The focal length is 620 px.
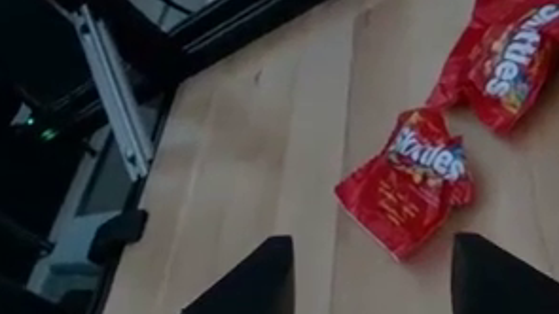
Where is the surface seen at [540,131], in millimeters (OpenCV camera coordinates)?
(119, -12, 275)

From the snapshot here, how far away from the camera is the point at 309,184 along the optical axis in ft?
1.190

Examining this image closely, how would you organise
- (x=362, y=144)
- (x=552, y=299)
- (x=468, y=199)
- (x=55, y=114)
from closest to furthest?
(x=552, y=299), (x=468, y=199), (x=362, y=144), (x=55, y=114)

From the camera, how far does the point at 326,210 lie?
1.112ft

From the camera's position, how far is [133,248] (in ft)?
1.477

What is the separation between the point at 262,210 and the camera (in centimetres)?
37.7

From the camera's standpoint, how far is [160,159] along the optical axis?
0.508 meters

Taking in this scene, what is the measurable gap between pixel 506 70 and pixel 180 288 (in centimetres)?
23.0

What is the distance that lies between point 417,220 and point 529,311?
20.8cm

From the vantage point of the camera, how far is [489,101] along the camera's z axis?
290 mm

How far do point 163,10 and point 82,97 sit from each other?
132 millimetres

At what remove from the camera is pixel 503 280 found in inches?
3.25

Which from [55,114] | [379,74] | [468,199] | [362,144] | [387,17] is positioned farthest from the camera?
[55,114]

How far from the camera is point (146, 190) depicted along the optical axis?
491 mm

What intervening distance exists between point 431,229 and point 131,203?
284 mm

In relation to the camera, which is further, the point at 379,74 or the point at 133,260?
the point at 133,260

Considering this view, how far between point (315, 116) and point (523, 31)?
14.9cm

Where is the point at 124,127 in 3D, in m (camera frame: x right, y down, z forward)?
(-0.128, -0.024, 0.512)

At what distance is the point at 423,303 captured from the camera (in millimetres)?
263

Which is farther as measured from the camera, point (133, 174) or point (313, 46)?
point (133, 174)

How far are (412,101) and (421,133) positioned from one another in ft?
0.169

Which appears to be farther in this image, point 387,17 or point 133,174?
point 133,174

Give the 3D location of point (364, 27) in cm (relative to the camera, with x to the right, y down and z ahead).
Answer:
(5.9, -9.0, 42.4)
